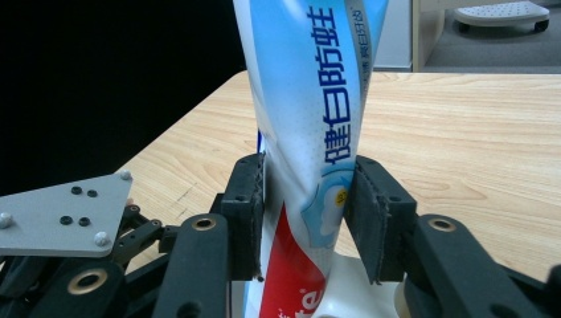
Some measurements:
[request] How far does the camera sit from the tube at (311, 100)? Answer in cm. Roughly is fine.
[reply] Approximately 8 cm.
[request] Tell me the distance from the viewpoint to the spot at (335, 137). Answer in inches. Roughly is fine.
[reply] Its depth is about 3 in.
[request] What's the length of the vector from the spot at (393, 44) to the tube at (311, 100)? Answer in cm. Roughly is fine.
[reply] It comes to 148 cm.
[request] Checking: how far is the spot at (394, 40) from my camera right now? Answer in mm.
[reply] The camera is 1340 mm from the spot at (394, 40).
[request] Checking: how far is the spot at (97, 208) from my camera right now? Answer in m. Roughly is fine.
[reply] I'd estimate 0.14 m.
